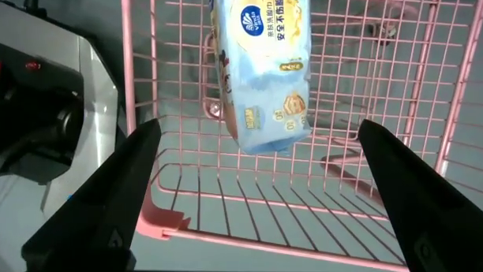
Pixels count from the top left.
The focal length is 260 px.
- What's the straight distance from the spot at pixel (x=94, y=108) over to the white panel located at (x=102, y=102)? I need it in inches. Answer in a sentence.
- The real-world distance between the spot at pixel (x=94, y=108) and the white panel located at (x=102, y=102) is approximately 0.9 inches.
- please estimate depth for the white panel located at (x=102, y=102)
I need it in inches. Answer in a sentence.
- Looking through the camera, the white panel located at (x=102, y=102) is about 27.8 inches away.
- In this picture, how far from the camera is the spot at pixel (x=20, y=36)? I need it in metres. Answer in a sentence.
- Measured from the camera, the spot at pixel (x=20, y=36) is 0.649 metres away.
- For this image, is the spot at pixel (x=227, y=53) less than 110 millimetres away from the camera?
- no
